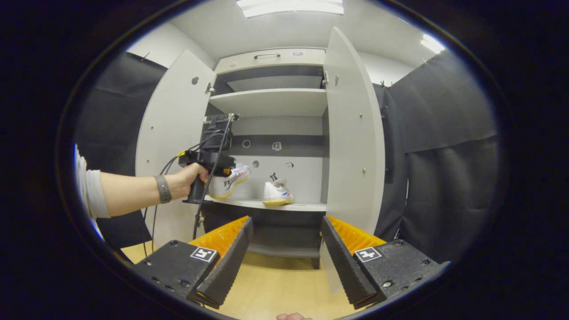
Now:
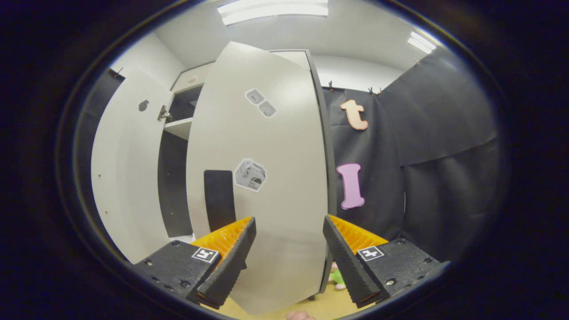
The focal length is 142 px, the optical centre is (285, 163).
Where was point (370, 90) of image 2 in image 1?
[382, 83]
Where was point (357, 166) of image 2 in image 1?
hidden
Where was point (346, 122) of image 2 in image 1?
hidden
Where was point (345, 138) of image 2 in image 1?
hidden
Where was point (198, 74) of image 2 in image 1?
[238, 61]
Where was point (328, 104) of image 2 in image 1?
hidden
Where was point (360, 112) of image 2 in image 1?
hidden
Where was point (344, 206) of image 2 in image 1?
hidden
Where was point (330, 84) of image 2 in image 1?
hidden
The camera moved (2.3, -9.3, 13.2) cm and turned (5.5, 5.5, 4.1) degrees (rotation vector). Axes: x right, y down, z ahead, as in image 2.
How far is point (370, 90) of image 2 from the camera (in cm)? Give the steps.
Same point in image 1: (382, 83)
Lens distortion: too large to triangulate
Depth ≈ 92.8 cm
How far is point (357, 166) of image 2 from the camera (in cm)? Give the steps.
Same point in image 1: hidden, so can't triangulate
Depth ≈ 79.6 cm
